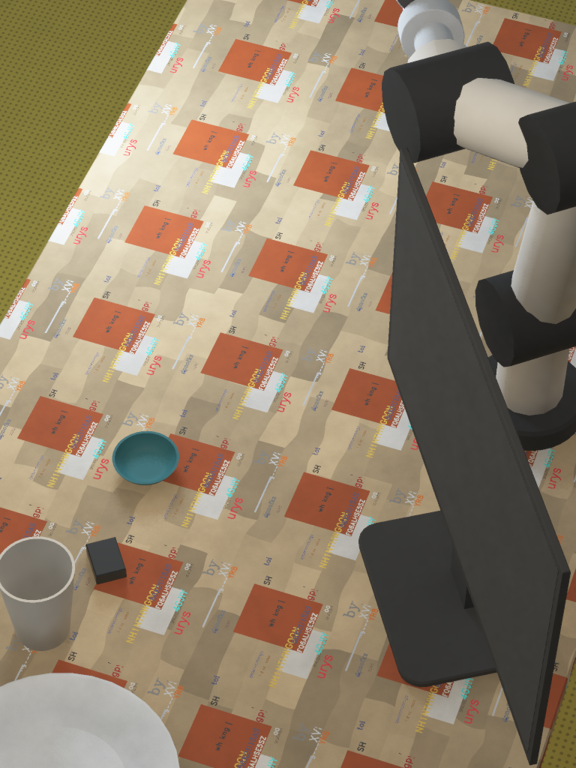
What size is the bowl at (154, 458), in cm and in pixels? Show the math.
Actual size ≈ 7.7 cm
Endpoints: (112, 458), (178, 458)
Size in the image = 178 - 112 = 66 px
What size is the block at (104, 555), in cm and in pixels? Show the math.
Actual size ≈ 4.8 cm
Endpoints: (100, 541), (112, 580)
Size in the image = √((112 - 100)² + (580 - 541)²) = 41 px
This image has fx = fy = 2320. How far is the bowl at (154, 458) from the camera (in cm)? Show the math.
Depth = focal length × actual size / size in the image = 2320 × 7.7 / 66 = 270.7 cm
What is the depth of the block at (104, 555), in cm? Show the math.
Depth = focal length × actual size / size in the image = 2320 × 4.8 / 41 = 271.6 cm
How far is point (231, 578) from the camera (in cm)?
260.3
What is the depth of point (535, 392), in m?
2.677
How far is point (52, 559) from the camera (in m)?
2.515
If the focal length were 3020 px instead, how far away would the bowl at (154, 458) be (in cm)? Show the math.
Depth = focal length × actual size / size in the image = 3020 × 7.7 / 66 = 352.3 cm
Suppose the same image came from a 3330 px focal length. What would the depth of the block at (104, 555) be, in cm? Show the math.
Depth = focal length × actual size / size in the image = 3330 × 4.8 / 41 = 389.9 cm
